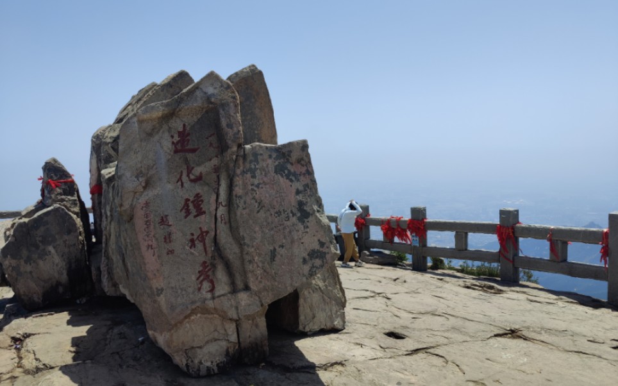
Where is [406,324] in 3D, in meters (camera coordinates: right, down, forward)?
(1.14, 1.54, 5.62)

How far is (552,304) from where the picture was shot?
6.66 meters

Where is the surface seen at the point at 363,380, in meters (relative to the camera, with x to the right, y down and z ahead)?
(0.47, 1.63, 4.19)

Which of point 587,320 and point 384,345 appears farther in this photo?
point 587,320

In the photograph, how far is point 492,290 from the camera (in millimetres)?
7492

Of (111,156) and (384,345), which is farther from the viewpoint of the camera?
(111,156)

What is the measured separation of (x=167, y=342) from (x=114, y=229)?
52.3 inches

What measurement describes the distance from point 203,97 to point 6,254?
11.4ft

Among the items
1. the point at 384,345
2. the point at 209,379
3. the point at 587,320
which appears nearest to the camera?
the point at 209,379

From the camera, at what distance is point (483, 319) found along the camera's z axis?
589cm

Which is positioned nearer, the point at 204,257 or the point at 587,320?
the point at 204,257

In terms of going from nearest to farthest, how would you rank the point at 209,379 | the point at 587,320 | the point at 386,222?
the point at 209,379 < the point at 587,320 < the point at 386,222

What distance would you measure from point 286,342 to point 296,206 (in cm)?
153

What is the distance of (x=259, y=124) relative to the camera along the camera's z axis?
5.35 meters

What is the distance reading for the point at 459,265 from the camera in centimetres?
930

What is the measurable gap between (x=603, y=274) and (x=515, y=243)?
1.38 m

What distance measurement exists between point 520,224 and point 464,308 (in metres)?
2.30

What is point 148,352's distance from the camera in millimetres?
4570

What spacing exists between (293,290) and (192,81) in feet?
8.79

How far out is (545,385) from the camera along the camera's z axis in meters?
4.21

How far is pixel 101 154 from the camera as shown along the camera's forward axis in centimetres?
611

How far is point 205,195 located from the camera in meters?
4.33

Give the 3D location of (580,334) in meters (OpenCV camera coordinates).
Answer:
(3.09, 1.61, 5.46)
